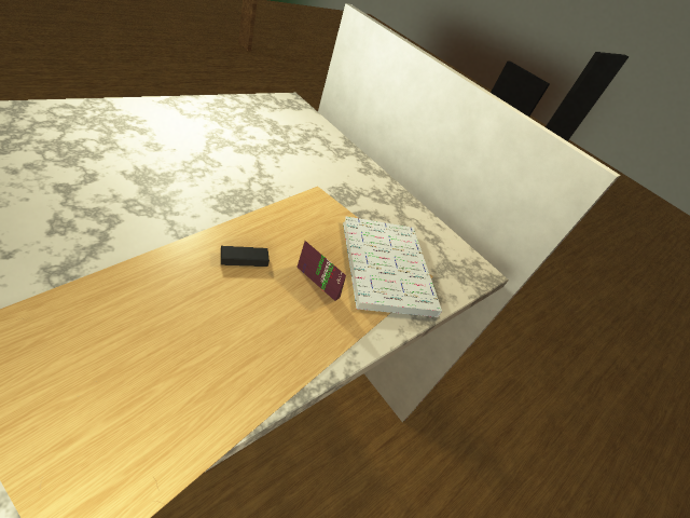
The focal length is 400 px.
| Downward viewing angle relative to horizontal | 41° |
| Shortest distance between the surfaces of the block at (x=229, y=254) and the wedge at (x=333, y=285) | 50 millimeters |
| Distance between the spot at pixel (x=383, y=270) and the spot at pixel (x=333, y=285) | 118 millimeters |
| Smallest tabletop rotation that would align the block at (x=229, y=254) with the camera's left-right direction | 13° |
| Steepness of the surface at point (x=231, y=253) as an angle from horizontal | 2° |
